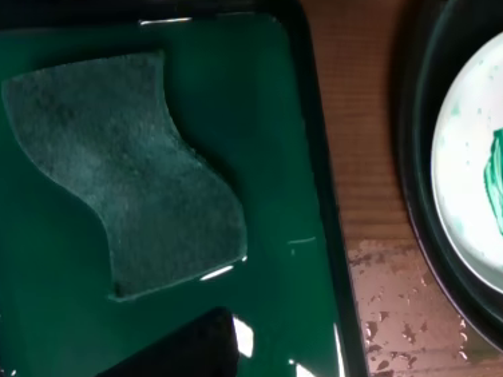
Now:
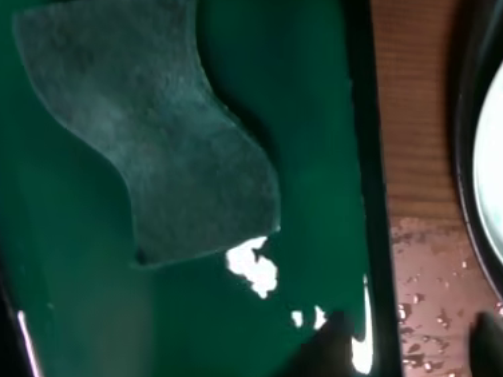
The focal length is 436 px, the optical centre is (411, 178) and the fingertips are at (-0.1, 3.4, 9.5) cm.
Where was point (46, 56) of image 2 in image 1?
[31, 115]
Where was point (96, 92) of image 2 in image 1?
[76, 143]
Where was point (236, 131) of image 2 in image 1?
[202, 170]
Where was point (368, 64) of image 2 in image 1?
[316, 105]
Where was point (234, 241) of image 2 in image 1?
[204, 269]
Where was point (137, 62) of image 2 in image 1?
[112, 115]
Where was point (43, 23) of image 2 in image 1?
[29, 87]
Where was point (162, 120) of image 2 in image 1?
[136, 163]
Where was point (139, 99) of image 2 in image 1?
[115, 146]
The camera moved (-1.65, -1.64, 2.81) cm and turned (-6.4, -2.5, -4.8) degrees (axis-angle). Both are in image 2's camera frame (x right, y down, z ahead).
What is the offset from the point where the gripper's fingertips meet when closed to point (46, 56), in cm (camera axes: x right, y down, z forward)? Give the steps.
In image 1: (31, 115)
Lens distortion: small
With the camera's turn undone = (31, 115) rotated by (6.4, 2.5, 4.8) degrees = (62, 37)
Shift in y = 37 − 56 = -19 px
Pixels from centre = 37 − 178 = -141 px
Depth = (focal length × move down − pixels from centre × move ahead) ÷ shift = (436 × (-1.64) − (-141) × 2.81) ÷ (-19) = (-715.04 − (-396.21)) ÷ (-19) = -318.83 ÷ (-19) = 16.8 cm
Right of the camera ≈ -14.3 cm
Down from the camera ≈ -4.8 cm
From the fingertips = (right, down, depth) − fingertips = (-14.3, -4.8, 16.8) − (-0.1, 3.4, 9.5) = (-14.2, -8.2, 7.3) cm
Between the fingers? no
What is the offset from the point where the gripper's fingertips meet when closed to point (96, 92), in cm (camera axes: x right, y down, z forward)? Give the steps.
In image 1: (76, 143)
Lens distortion: small
With the camera's turn undone = (76, 143) rotated by (6.4, 2.5, 4.8) degrees = (105, 68)
Shift in y = 68 − 92 = -24 px
Pixels from centre = 68 − 178 = -110 px
Depth = (focal length × move down − pixels from centre × move ahead) ÷ shift = (436 × (-1.64) − (-110) × 2.81) ÷ (-24) = (-715.04 − (-309.1)) ÷ (-24) = -405.94 ÷ (-24) = 16.9 cm
Right of the camera = (x − centre x) × depth ÷ focal length = (96 − 411) × 16.9 ÷ 436 = -12.2 cm
Down from the camera = (y − centre y) × depth ÷ focal length = (92 − 178) × 16.9 ÷ 436 = -3.3 cm
From the fingertips = (right, down, depth) − fingertips = (-12.2, -3.3, 16.9) − (-0.1, 3.4, 9.5) = (-12.1, -6.7, 7.4) cm
Between the fingers? no
